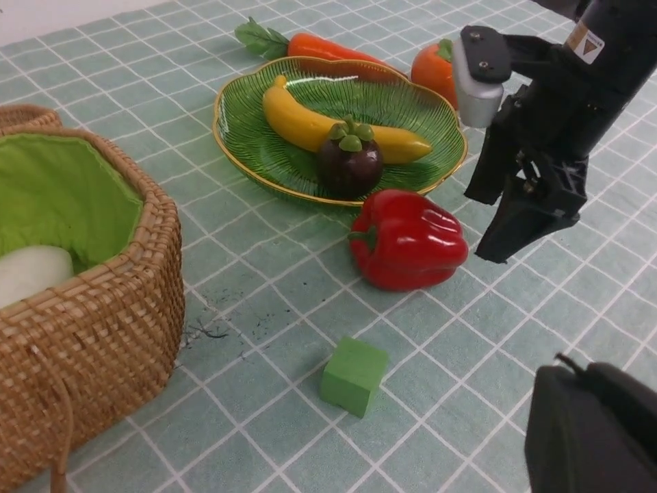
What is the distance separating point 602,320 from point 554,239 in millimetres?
96

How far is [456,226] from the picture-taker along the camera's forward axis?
502 mm

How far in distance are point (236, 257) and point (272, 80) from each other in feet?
0.737

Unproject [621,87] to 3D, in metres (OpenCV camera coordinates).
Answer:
(0.180, -0.098, 0.381)

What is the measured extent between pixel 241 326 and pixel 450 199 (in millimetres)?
257

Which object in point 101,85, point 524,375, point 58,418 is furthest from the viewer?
point 101,85

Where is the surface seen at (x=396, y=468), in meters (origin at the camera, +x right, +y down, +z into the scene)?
(0.045, 0.148, 0.410)

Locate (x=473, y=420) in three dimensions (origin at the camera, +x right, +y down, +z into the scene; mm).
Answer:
(104, 126, 445)

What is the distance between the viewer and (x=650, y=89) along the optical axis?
853 mm

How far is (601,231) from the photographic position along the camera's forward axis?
61.5 cm

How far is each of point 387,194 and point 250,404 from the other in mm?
198

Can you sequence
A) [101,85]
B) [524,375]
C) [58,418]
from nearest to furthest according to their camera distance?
[58,418], [524,375], [101,85]

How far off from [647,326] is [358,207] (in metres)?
0.275

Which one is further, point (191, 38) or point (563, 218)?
point (191, 38)

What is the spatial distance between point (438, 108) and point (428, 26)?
1.064ft

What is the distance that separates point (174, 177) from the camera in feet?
1.990

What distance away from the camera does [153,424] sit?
0.412m

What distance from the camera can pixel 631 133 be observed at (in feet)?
2.488

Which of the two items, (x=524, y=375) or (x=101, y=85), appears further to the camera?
(x=101, y=85)

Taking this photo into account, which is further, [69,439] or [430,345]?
[430,345]

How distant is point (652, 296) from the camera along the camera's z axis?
21.94 inches

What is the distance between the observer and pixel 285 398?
17.30 inches

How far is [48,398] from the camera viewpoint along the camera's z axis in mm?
336
